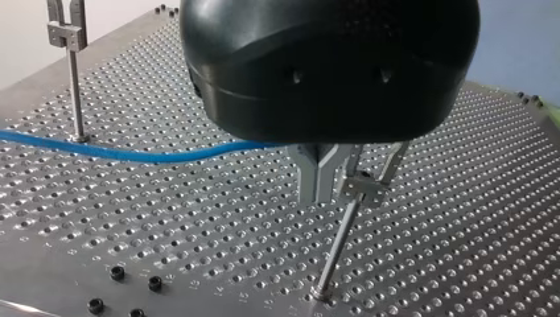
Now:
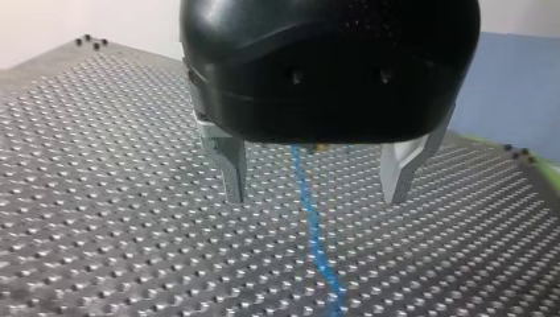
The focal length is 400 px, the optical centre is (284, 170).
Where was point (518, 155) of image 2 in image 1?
[529, 101]
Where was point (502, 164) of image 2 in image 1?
[516, 111]
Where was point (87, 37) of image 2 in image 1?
[163, 6]
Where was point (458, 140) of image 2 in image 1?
[477, 89]
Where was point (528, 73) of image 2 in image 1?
[546, 35]
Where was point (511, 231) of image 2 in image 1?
[515, 153]
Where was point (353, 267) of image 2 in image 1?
hidden
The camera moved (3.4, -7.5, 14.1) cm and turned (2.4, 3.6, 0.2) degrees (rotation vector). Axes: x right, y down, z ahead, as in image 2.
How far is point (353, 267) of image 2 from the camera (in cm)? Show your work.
Match in image 1: hidden, so can't triangulate
Estimated depth ≈ 37.8 cm
